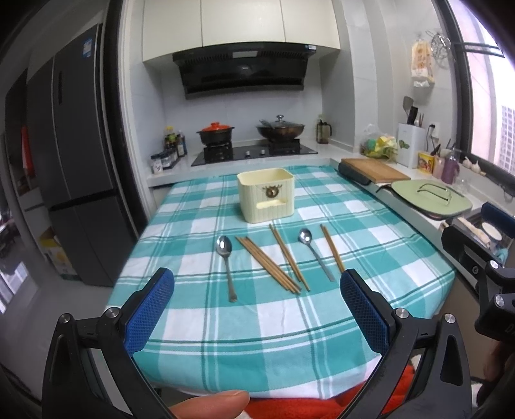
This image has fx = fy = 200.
Between the red-lidded pot and the cream utensil holder, the one closer to the camera is the cream utensil holder.
For the cream utensil holder, the width is 16.1 cm.
A string stretched from the large spoon at <224, 246> to the red-lidded pot at <217, 134> would measure 85.7 cm.
